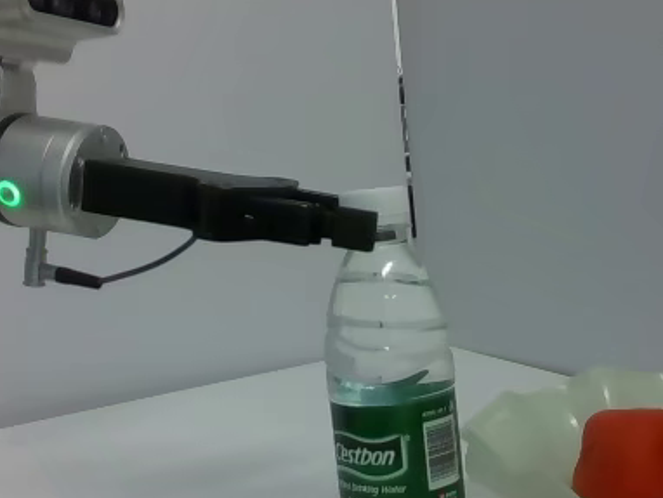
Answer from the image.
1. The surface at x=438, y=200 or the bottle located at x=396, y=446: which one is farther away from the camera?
The surface at x=438, y=200
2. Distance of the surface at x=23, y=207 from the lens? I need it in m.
0.504 meters
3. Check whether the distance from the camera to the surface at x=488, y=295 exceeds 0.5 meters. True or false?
True
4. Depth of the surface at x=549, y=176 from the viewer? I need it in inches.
32.4 inches
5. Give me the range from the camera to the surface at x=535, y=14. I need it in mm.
813 millimeters
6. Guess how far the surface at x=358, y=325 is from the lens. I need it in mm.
478 millimeters
